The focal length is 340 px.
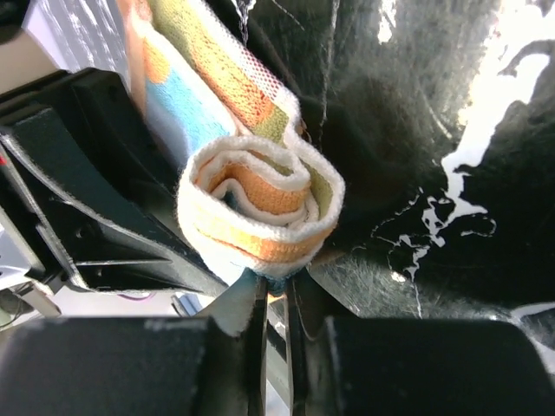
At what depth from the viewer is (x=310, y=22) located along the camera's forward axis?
0.089m

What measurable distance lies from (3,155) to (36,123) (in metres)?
0.018

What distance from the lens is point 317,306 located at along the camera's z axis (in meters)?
0.085

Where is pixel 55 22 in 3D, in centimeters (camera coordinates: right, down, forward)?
(-28.8, -24.2, 42.8)

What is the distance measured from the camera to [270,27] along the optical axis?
101 millimetres

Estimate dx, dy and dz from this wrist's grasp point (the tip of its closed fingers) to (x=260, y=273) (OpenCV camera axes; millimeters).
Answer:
(-5, 0, -40)

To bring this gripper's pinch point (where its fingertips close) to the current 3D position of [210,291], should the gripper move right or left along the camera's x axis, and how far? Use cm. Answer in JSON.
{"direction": "left", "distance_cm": 3.5}

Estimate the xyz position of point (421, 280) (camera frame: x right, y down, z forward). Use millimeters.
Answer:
(42, 21, 102)

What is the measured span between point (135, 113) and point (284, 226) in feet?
0.366

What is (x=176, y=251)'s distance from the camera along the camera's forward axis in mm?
165

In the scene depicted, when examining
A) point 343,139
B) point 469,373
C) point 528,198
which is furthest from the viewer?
point 343,139

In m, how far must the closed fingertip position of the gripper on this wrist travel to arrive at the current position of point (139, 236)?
0.066

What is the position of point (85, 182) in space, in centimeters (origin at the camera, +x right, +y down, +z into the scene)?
(-8.5, -1.3, 14.6)

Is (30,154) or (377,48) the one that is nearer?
(377,48)

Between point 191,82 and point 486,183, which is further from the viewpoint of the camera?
point 191,82

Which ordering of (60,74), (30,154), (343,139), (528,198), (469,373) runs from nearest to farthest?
1. (469,373)
2. (528,198)
3. (343,139)
4. (30,154)
5. (60,74)

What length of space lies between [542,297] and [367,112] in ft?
0.190

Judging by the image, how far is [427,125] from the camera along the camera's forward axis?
0.247 feet

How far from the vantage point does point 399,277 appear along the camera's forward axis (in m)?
0.110

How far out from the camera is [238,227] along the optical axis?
10.1cm

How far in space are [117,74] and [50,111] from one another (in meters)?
0.040

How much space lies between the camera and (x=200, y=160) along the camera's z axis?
0.106m

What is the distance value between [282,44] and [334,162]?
0.039m

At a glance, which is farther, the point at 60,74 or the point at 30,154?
the point at 60,74

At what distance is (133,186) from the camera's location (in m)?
0.174

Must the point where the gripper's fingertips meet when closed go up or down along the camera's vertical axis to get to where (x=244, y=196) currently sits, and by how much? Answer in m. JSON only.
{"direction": "up", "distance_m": 0.024}

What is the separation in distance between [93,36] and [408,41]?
32.4 centimetres
